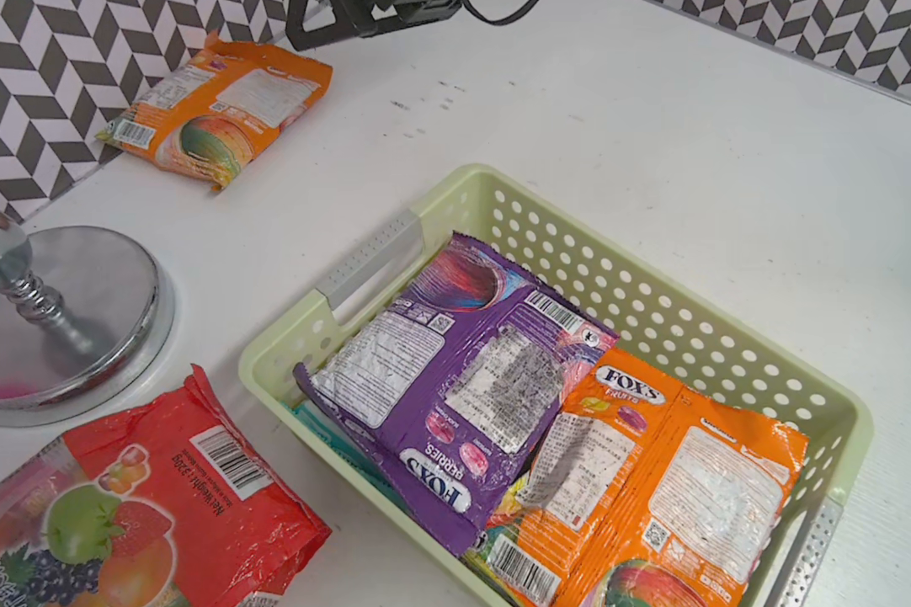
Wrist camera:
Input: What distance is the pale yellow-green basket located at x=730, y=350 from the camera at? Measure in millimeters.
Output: 355 millimeters
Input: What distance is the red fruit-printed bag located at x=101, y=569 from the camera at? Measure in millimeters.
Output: 279 millimeters
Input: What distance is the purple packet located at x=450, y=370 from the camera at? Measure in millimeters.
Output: 322 millimeters
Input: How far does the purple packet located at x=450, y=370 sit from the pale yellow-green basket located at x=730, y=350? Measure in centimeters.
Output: 17.6 centimeters
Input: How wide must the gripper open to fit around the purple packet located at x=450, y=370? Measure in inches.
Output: 4.7 inches
